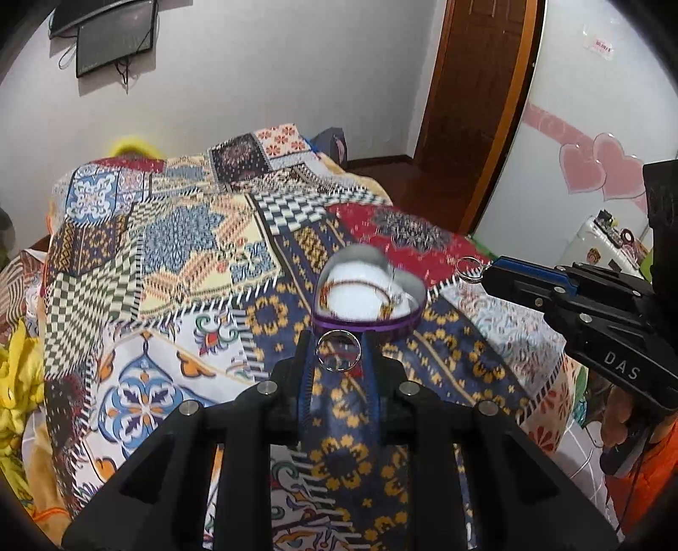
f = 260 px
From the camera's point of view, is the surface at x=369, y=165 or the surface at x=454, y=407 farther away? surface at x=369, y=165
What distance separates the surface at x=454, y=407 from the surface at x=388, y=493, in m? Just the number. 0.117
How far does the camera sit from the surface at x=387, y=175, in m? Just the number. 1.913
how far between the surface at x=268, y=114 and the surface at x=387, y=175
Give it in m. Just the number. 1.044
